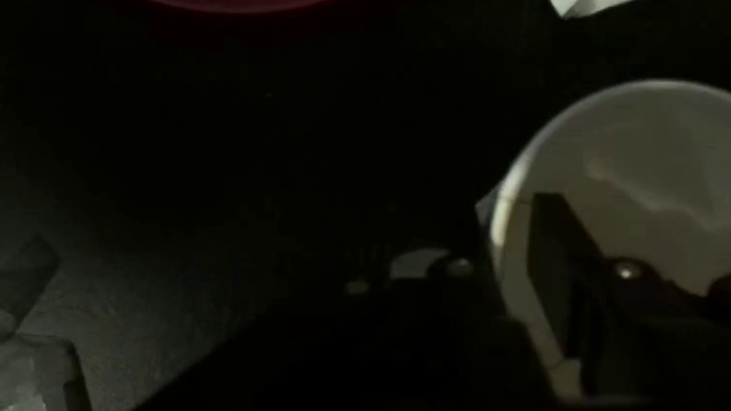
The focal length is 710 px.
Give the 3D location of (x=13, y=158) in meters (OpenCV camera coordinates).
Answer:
(-0.121, -0.016, 0.247)

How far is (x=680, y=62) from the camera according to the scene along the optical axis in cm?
27.3

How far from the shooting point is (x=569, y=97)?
0.267 m

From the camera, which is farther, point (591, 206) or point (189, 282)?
point (189, 282)

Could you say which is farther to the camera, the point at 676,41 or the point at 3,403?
the point at 676,41

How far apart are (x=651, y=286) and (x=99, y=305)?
185 mm

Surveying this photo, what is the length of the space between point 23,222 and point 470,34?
172mm

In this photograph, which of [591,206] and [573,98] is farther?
[573,98]

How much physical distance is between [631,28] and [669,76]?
0.077 feet

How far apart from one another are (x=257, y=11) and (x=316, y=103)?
0.127 feet

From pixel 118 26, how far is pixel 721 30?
0.230 meters

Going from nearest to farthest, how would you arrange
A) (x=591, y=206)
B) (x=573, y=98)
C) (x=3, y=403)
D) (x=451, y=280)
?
1. (x=451, y=280)
2. (x=591, y=206)
3. (x=3, y=403)
4. (x=573, y=98)

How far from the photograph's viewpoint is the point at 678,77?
0.893 ft

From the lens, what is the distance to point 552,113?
266mm

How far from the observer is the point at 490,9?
0.268m

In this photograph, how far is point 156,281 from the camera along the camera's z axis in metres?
0.246

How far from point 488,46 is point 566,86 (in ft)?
0.108

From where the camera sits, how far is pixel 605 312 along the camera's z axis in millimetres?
122

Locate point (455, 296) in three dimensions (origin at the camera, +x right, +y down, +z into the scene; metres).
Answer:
(0.015, 0.015, 0.120)

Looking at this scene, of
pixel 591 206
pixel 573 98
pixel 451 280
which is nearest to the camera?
pixel 451 280

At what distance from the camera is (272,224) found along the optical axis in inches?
9.91

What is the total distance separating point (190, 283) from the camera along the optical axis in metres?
0.247

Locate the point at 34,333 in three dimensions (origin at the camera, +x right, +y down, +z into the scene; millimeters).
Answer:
(-110, 42, 241)
